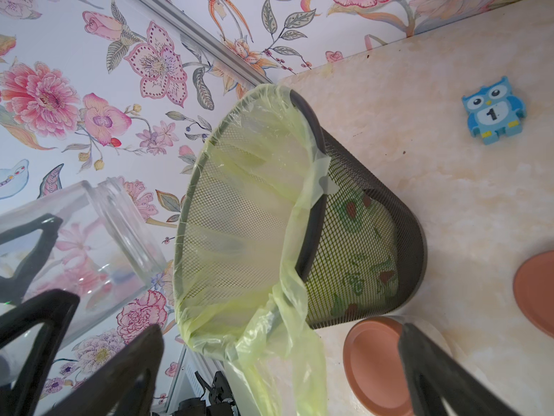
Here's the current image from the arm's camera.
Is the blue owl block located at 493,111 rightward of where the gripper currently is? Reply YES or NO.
YES

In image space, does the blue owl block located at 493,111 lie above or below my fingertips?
Above.

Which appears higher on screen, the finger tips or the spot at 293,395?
The finger tips.

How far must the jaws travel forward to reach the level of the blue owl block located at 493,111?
Approximately 25 cm.

